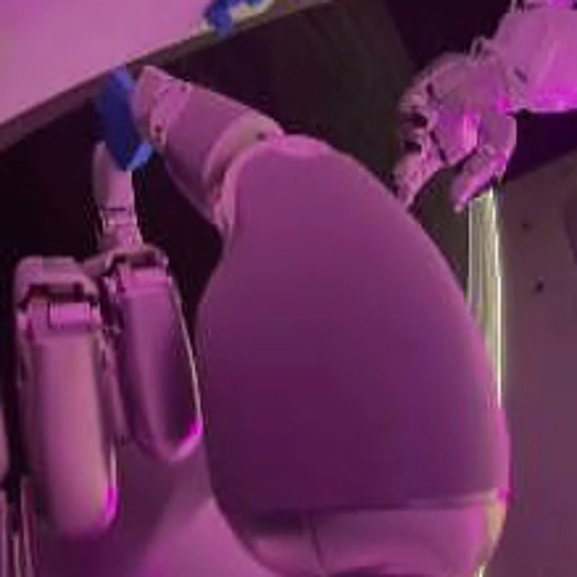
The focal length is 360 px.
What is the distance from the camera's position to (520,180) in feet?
8.411

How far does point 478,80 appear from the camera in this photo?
0.318 m

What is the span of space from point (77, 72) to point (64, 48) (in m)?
0.041

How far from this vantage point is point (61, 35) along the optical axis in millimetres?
124

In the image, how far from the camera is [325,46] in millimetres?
1271

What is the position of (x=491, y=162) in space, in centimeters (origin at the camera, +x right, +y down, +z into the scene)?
(19.9, -8.8, 31.2)

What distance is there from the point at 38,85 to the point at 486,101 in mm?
384

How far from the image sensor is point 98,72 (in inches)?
7.82

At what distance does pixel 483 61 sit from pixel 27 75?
0.401 metres

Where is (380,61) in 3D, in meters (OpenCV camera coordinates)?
(0.542, -0.954, 1.768)

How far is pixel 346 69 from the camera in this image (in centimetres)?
138.4

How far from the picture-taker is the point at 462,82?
32.1 cm

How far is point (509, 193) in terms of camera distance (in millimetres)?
2563

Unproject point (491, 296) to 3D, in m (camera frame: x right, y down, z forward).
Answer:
(1.260, 0.071, 2.075)

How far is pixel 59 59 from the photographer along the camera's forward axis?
0.468ft
